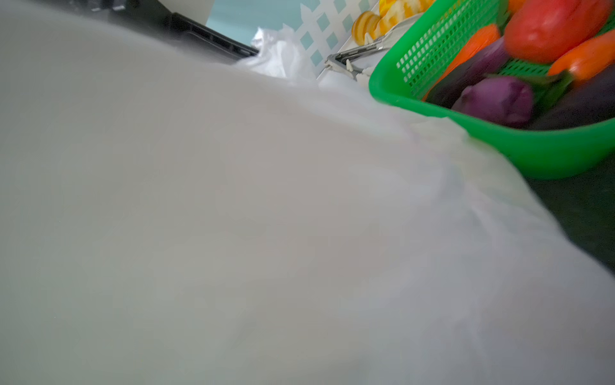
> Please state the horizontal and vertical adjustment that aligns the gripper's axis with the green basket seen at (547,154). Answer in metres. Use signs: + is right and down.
(+0.165, -0.040)
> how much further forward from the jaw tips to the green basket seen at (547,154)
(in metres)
0.073
